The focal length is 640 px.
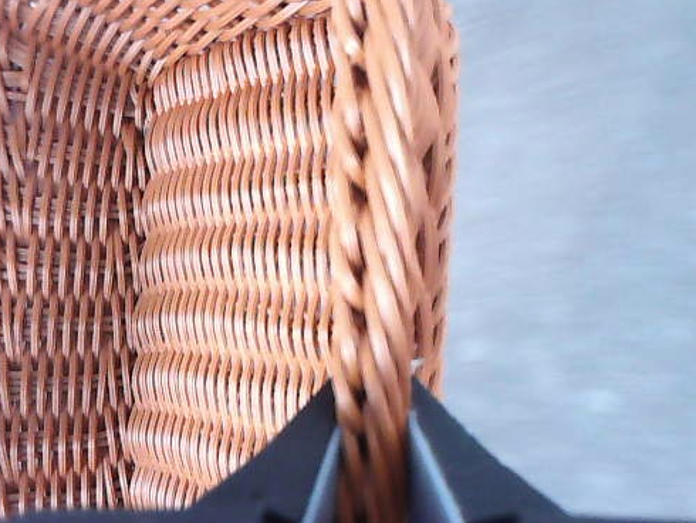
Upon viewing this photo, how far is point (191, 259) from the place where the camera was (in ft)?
0.762

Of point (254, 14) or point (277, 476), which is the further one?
point (254, 14)

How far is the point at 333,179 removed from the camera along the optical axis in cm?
10.7

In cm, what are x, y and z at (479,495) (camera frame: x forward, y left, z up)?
(8.4, -1.7, -3.1)

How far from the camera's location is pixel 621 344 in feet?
0.951

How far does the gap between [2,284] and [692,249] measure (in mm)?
283

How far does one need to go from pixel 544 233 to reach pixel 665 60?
10.1 centimetres

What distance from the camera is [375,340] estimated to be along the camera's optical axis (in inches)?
3.96

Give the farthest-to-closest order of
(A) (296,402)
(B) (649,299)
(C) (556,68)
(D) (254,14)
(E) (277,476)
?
(C) (556,68) > (B) (649,299) > (D) (254,14) > (A) (296,402) > (E) (277,476)

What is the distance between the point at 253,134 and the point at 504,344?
16.0cm

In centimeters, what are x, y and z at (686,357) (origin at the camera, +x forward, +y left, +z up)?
(28.1, -15.2, -4.3)

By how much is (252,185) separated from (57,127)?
0.271 feet

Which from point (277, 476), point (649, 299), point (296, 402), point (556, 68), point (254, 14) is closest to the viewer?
point (277, 476)

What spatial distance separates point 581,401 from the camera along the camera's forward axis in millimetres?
291

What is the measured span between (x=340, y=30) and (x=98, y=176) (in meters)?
0.171

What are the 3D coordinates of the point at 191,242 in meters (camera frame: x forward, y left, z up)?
(0.234, 0.056, 0.007)

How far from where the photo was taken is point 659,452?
27.9 cm

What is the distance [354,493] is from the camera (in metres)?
0.101

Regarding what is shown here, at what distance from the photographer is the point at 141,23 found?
238mm

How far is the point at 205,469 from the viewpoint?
0.211 meters

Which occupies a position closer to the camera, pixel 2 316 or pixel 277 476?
pixel 277 476

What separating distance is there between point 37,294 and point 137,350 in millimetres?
40

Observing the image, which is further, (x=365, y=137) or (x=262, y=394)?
(x=262, y=394)
